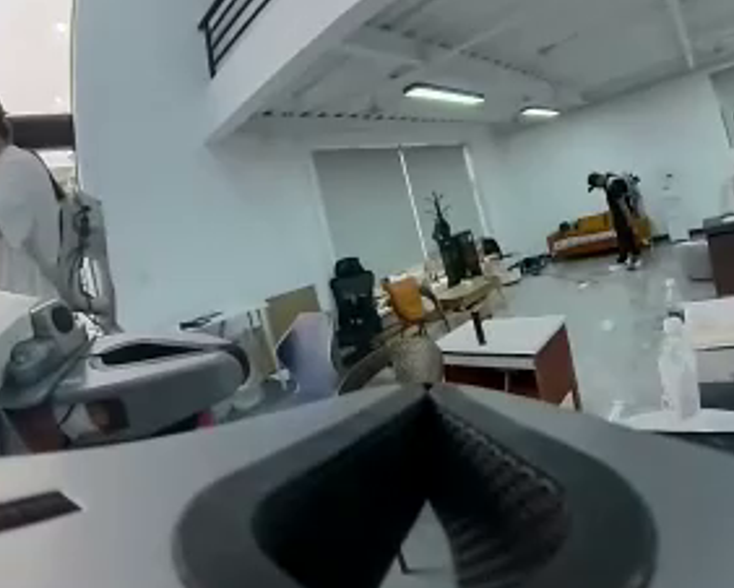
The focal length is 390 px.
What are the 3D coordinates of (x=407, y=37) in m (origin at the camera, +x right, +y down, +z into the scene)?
(0.268, -2.020, 2.668)

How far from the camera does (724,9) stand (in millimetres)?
2269

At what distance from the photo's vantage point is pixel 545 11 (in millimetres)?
2356

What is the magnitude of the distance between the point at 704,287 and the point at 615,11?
2842mm

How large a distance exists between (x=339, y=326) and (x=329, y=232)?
1075mm

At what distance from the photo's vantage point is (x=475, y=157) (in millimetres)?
5529

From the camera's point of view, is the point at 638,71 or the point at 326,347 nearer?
the point at 326,347

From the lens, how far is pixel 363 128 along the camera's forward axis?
4715mm

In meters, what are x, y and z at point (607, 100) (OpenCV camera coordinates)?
(3.439, -2.675, 4.459)

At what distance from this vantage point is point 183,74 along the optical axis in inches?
134.70

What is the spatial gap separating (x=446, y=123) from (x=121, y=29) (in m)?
4.281

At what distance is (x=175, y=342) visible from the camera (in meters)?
0.256

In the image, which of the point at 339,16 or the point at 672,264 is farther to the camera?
the point at 672,264

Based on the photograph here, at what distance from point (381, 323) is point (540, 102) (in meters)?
3.592

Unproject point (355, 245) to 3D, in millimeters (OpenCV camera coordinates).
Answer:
(-151, -580, 4823)

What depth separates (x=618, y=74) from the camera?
13.304ft

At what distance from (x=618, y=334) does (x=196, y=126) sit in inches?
171.03

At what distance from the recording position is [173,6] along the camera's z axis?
3248 millimetres

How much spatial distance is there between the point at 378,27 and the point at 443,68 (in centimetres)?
108.0

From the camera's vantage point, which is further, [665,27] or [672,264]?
[672,264]

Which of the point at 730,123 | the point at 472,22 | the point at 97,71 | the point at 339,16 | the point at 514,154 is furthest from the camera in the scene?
the point at 514,154

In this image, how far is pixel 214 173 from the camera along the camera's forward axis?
145.96 inches

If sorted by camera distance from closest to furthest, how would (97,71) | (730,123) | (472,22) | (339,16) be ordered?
(339,16)
(472,22)
(97,71)
(730,123)
